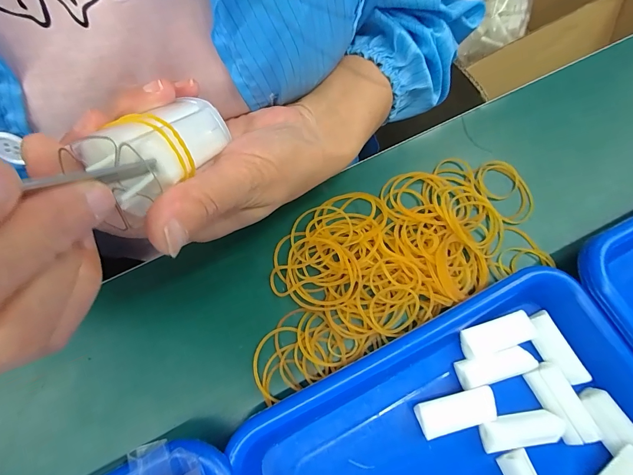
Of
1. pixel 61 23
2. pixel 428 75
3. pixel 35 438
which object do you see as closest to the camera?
pixel 61 23

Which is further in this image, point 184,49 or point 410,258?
point 410,258

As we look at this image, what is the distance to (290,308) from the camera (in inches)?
9.23

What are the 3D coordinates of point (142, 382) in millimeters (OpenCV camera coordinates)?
(-108, 90, 212)

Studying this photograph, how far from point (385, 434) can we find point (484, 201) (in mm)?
181

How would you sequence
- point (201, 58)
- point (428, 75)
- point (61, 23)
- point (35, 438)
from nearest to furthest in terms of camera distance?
point (61, 23)
point (201, 58)
point (35, 438)
point (428, 75)

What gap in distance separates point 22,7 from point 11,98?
4.1cm

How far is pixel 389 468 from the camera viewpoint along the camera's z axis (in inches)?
7.92

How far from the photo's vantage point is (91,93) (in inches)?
6.35

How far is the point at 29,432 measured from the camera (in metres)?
0.198

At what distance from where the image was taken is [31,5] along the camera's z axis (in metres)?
0.139

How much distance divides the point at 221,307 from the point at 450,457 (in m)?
0.172

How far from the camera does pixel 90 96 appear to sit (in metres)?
0.162

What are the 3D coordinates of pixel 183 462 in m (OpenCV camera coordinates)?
(-0.066, 0.111, 0.167)

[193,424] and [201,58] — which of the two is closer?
[201,58]

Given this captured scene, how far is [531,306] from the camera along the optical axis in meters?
0.236

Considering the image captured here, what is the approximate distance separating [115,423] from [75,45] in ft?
0.657

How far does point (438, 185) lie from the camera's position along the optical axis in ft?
0.868

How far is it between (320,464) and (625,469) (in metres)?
0.174

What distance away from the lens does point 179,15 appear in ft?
0.510

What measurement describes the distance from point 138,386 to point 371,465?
0.149m

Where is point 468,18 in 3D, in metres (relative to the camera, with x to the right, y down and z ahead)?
(0.125, -0.180, 0.279)

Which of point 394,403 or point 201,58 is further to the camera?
point 394,403
